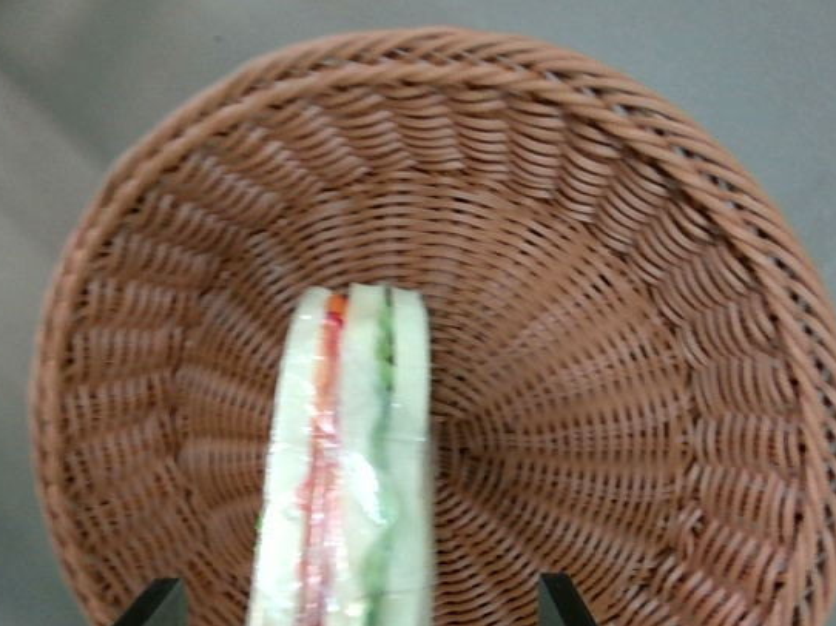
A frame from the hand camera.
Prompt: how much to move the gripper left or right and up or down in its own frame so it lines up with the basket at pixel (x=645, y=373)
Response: It's 10.6 centimetres right and 3.7 centimetres up in the gripper's frame.

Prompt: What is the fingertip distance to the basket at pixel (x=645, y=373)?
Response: Looks like 13.4 centimetres.

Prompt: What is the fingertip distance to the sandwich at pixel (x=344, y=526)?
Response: Looks like 1.4 centimetres.

